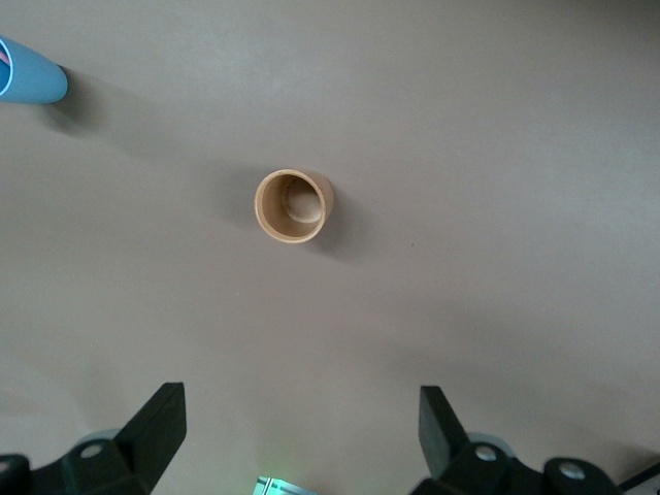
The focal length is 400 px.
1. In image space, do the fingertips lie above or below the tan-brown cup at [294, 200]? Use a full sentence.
In the camera image, the fingertips are below the tan-brown cup at [294, 200].
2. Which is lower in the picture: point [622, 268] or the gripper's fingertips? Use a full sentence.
The gripper's fingertips are lower in the picture.
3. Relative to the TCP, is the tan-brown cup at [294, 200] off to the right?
No
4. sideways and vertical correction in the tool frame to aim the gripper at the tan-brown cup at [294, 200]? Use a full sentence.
The alignment correction needed for the tan-brown cup at [294, 200] in the end effector's frame is 38 millimeters to the left and 81 millimeters up.
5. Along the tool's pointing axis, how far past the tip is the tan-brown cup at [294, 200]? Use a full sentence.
Counting only the direction the gripper points, the tan-brown cup at [294, 200] is ahead of the jaw tips by 395 millimeters.
